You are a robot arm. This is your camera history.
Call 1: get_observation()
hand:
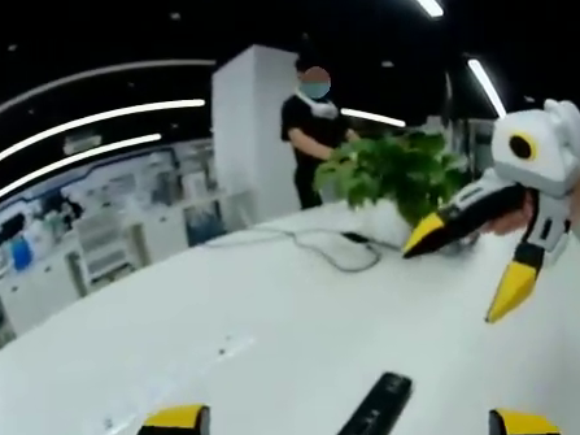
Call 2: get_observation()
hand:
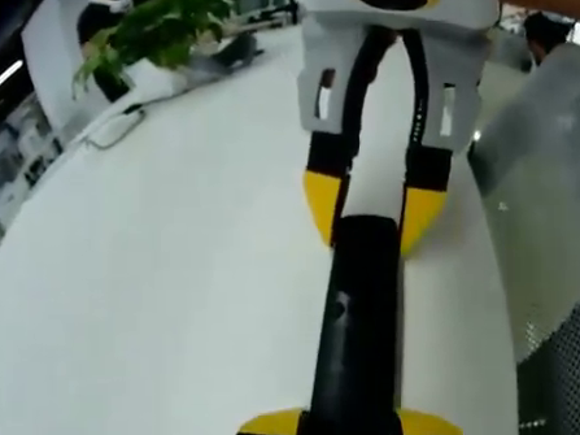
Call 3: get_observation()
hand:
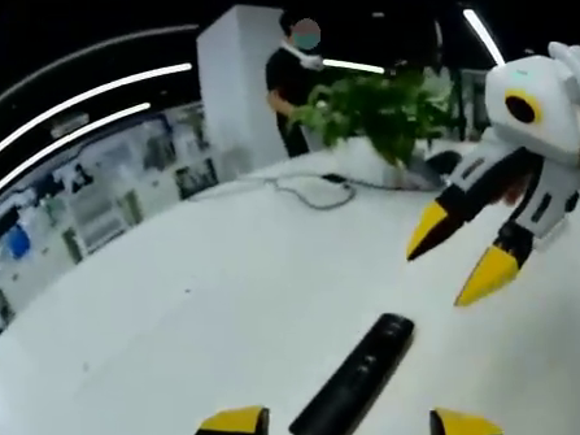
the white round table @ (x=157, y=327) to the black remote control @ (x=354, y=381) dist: 273 mm
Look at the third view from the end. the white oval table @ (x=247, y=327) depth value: 409 mm
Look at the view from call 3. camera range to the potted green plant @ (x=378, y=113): 543 mm
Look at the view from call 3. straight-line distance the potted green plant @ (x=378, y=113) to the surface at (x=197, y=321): 513 mm
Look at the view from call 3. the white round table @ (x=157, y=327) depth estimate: 323 mm
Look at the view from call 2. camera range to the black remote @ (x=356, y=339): 110 mm
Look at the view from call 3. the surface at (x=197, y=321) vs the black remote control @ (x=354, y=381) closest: the black remote control @ (x=354, y=381)
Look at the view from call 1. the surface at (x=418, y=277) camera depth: 489 mm
